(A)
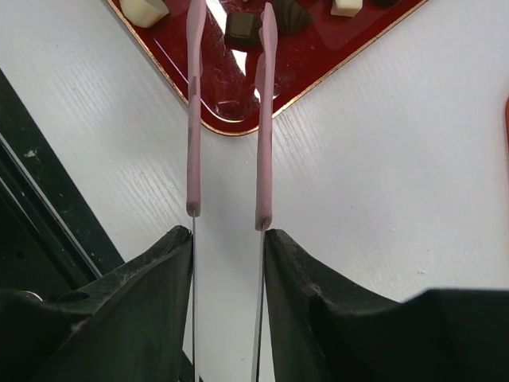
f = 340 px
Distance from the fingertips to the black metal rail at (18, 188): 0.179 metres.
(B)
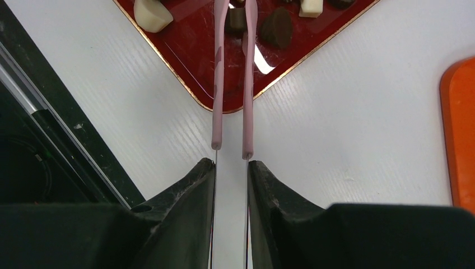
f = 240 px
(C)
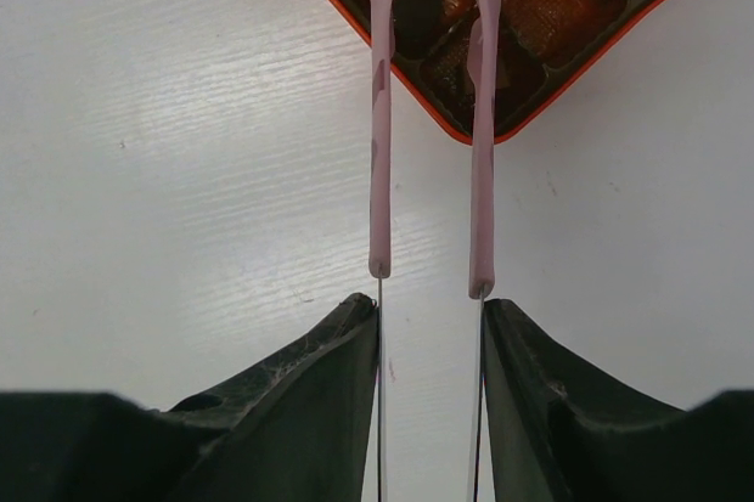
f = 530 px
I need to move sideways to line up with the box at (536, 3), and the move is 0.045 metres right.
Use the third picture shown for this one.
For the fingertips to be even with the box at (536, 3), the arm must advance 0.142 metres.
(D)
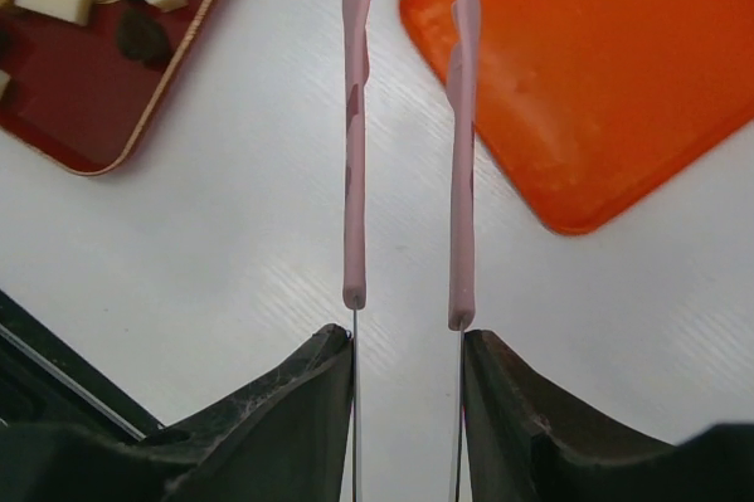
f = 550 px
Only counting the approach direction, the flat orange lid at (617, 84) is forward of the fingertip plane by 0.209 metres.
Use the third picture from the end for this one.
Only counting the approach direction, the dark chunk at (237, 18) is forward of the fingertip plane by 0.100 metres.
